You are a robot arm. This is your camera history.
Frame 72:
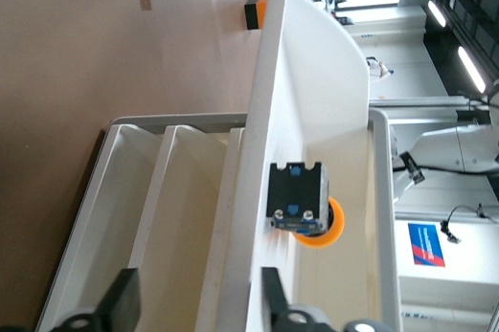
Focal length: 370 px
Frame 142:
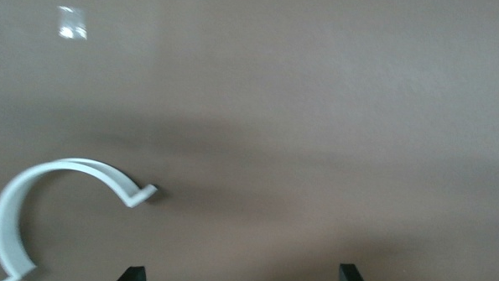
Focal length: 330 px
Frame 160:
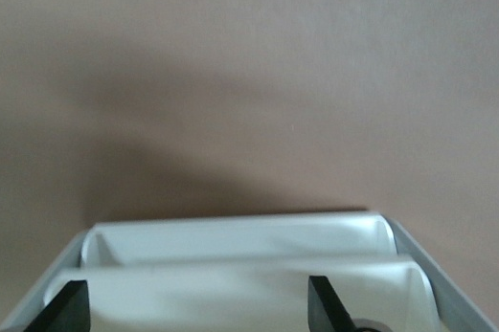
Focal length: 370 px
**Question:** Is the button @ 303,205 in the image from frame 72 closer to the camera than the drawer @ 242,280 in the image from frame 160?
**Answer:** yes

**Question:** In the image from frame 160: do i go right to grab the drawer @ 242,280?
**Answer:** yes

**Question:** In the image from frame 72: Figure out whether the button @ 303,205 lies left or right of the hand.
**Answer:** right

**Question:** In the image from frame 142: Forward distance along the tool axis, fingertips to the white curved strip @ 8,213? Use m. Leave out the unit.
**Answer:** 0.184

